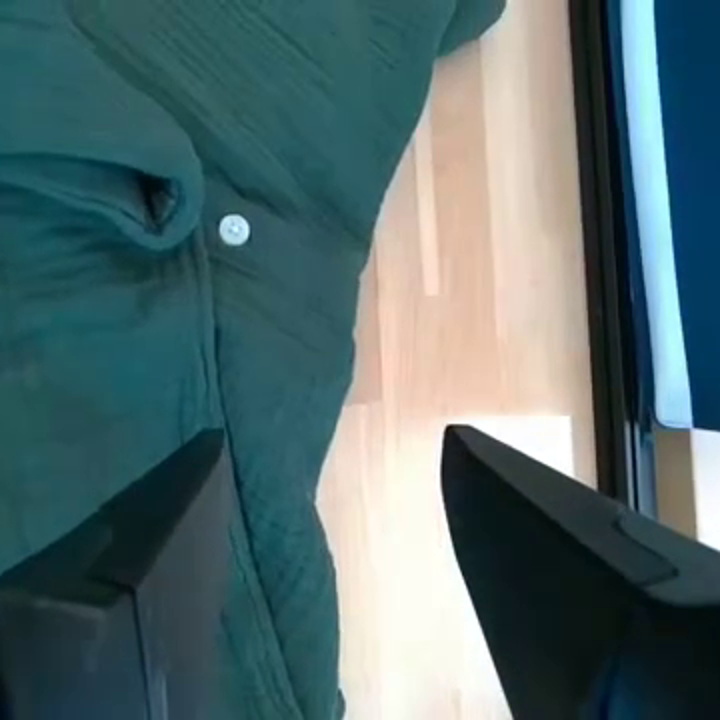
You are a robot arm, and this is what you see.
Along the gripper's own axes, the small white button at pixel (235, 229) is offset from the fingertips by 2.6 cm to the left, 1.4 cm up and 16.3 cm forward.
